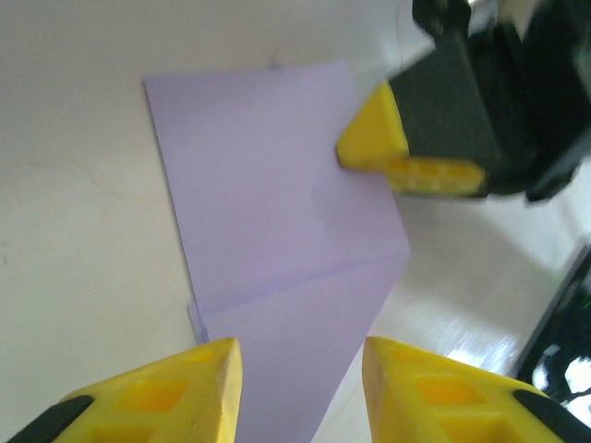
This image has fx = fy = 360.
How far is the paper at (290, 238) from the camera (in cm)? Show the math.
Real size ≈ 17.5 cm
Opposite edges: (257, 73), (326, 411)
Size in pixels = √((326 - 257)² + (411 - 73)²) = 345 px
Depth = focal length · real size / size in pixels = 360 · 17.5 / 345 = 18.3 cm
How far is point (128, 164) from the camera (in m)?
0.148
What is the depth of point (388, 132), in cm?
14.6
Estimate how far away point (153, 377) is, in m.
0.071
